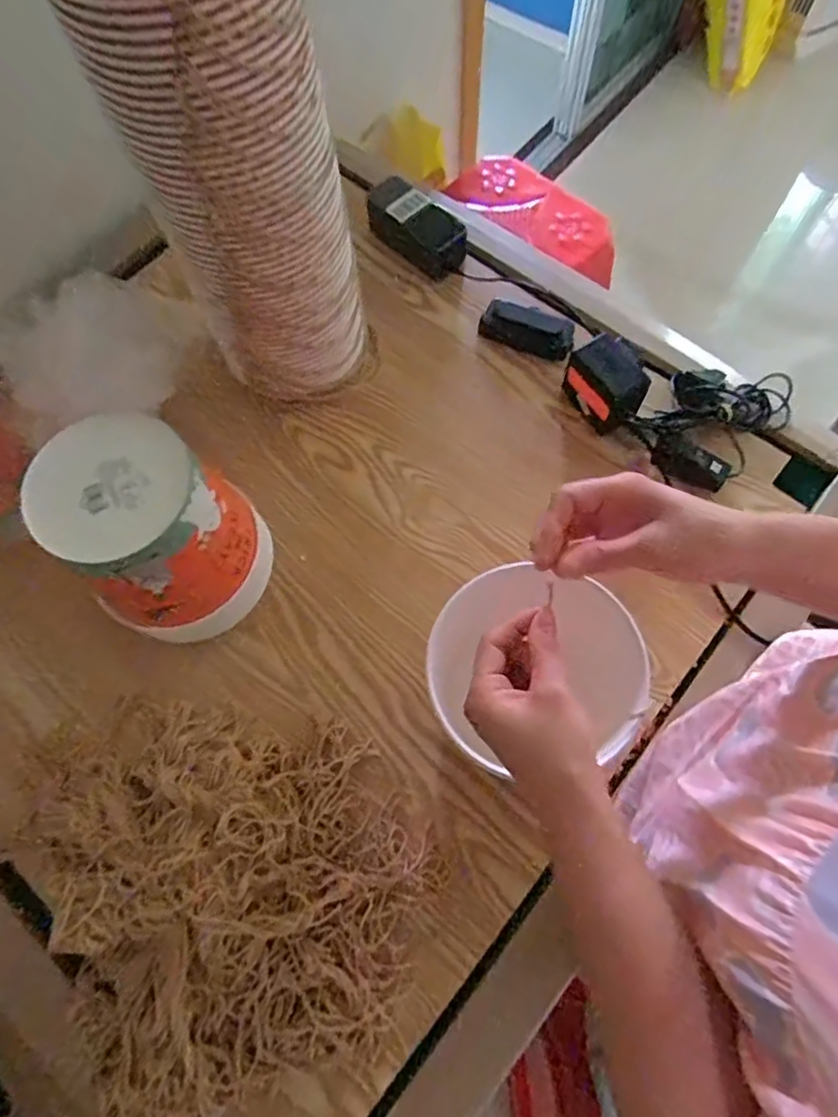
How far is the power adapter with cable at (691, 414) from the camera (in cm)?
65.6
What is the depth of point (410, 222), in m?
0.723
